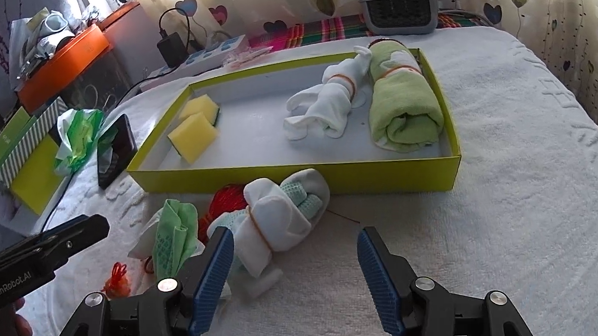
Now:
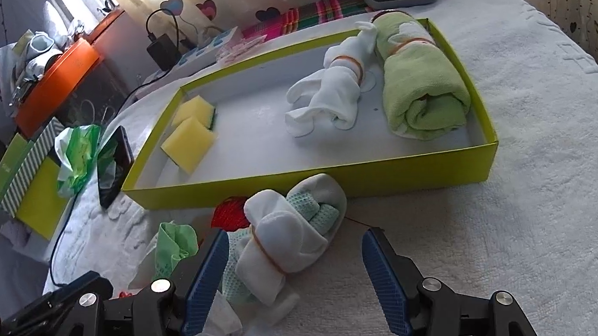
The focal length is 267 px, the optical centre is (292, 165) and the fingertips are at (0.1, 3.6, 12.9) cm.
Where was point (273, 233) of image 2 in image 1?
[267, 212]
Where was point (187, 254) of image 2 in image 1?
[187, 228]
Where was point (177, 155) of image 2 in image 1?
[181, 145]
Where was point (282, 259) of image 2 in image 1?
[272, 237]
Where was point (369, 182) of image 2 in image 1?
[350, 181]
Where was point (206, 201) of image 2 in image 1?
[206, 187]
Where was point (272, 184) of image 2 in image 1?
[268, 175]
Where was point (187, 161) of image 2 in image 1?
[189, 152]
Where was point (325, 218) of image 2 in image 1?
[310, 205]
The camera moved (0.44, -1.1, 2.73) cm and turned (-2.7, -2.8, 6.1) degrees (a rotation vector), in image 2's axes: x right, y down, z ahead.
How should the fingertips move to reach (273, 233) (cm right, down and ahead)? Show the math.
Same point in image 1: (267, 212)
Lens distortion: small
Without the rotation = (267, 212) rotated by (2.7, 2.8, -6.1) degrees = (285, 201)
Shift in y = 201 - 233 = -32 px
Pixels from centre = 201 - 165 = 36 px
Depth = (focal length * move down - pixels from centre * move ahead) / shift = (267 * (-1.1) - 36 * 2.73) / (-32) = (-293.7 - 98.28) / (-32) = -391.98 / (-32) = 12.2 cm
Right of the camera = (x - centre x) * depth / focal length = (273 - 292) * 12.2 / 267 = -0.9 cm
Down from the camera = (y - centre y) * depth / focal length = (233 - 165) * 12.2 / 267 = 3.1 cm
From the fingertips = (right, down, depth) - fingertips = (-0.9, 3.1, 12.2) - (0.1, 3.6, 12.9) = (-1.0, -0.5, -0.7) cm
Between the fingers? yes
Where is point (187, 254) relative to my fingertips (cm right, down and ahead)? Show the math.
Same point in image 1: (187, 228)
Lens distortion: too large to triangulate
Depth ≈ 14.1 cm
Right of the camera ≈ -6.2 cm
Down from the camera ≈ 5.2 cm
From the fingertips = (right, down, depth) - fingertips = (-6.2, 5.2, 14.1) - (0.1, 3.6, 12.9) = (-6.3, 1.6, 1.2) cm
Between the fingers? no
